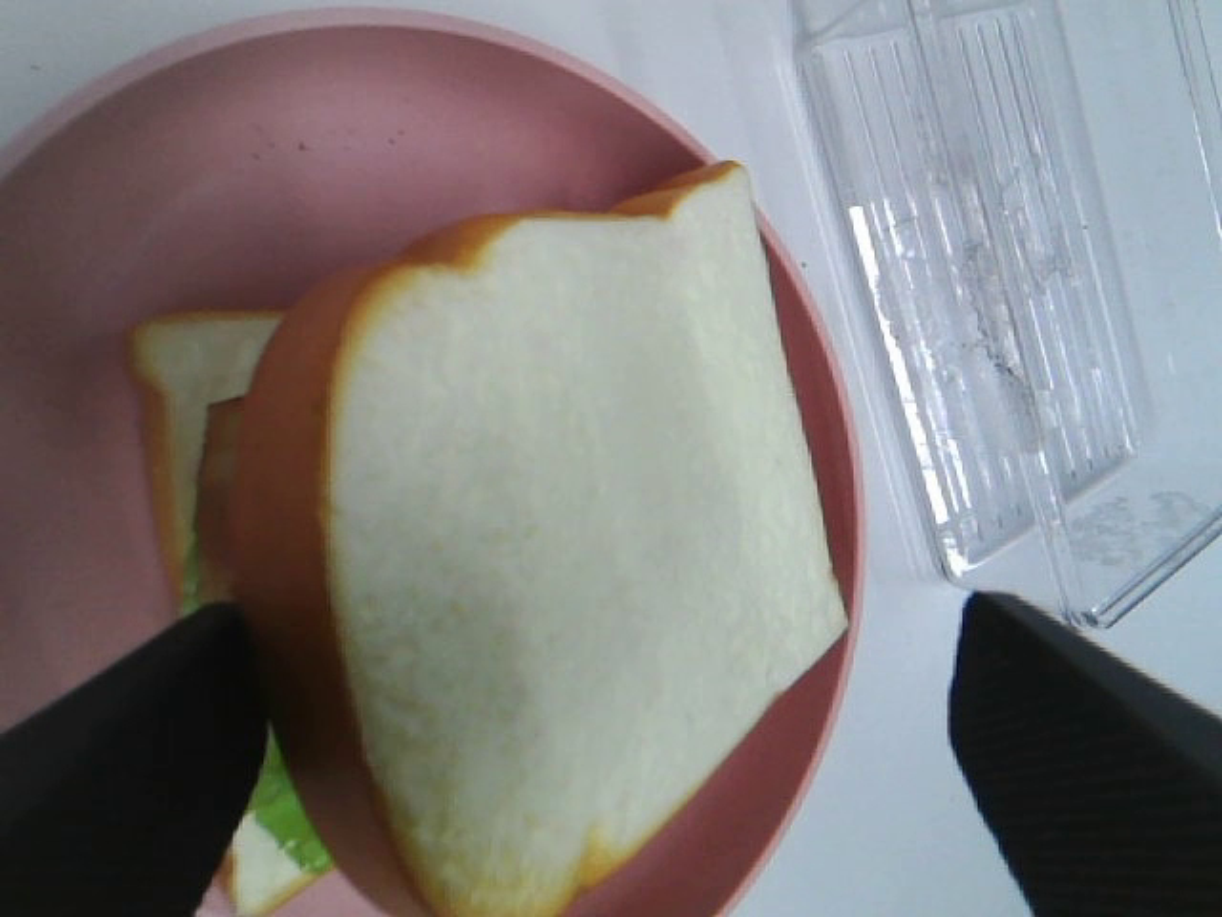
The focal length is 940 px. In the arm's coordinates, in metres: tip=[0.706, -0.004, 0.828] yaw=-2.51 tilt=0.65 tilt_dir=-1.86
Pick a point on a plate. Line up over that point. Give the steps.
Plate: pixel (264, 153)
Spot straight below the gripper: (363, 563)
Gap right in the picture ~ -0.024 m
Gap up in the picture ~ 0.082 m
Picture right, in the arm's axes = (cos(yaw), sin(yaw)) = (cos(-2.51), sin(-2.51)) = (-0.807, -0.590)
Picture up, in the arm's axes = (-sin(yaw), cos(yaw)) = (0.590, -0.807)
Move = gap right * picture right + gap up * picture up = -0.024 * (-0.807, -0.590) + 0.082 * (0.590, -0.807) = (0.068, -0.052) m
Goal = tip + move = (0.706, -0.004) + (0.068, -0.052) = (0.774, -0.056) m
Distance to move = sqrt(0.068**2 + (-0.052)**2) = 0.086 m
Lined up already (within 0.02 m)? 0.086 >= 0.02, so no
